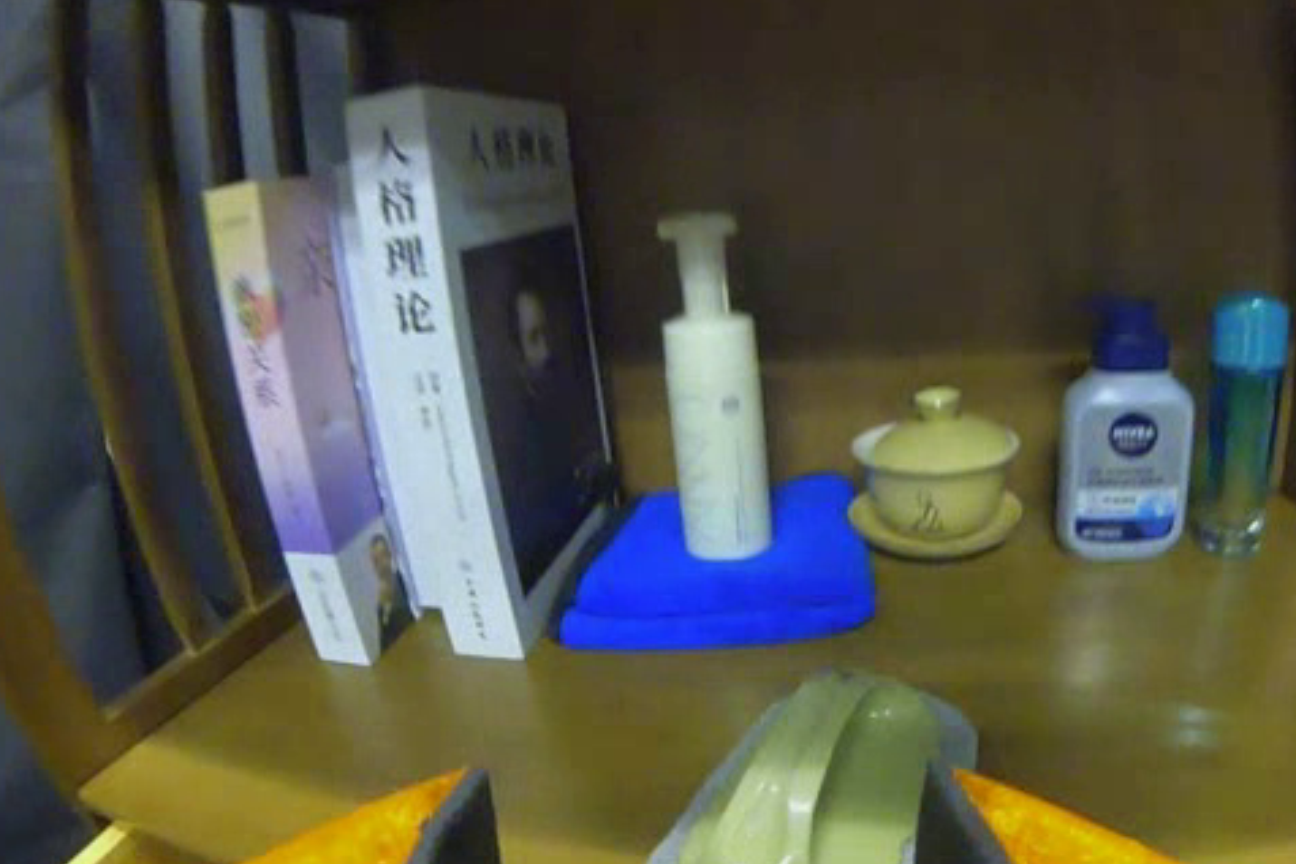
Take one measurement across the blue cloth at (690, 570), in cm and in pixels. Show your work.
Actual span ~ 12.8 cm
Opposite edges: (579, 584), (865, 550)
Apparent span = sqrt((865 - 579)**2 + (584 - 550)**2) = 288 px
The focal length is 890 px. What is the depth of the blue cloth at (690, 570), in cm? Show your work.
Depth = focal length * actual span / apparent span = 890 * 12.8 / 288 = 39.6 cm
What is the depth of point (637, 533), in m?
0.43
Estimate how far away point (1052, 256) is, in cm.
44.6
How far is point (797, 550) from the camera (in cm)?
40.4
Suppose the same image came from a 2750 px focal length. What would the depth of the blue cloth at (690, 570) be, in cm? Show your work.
Depth = focal length * actual span / apparent span = 2750 * 12.8 / 288 = 122.2 cm
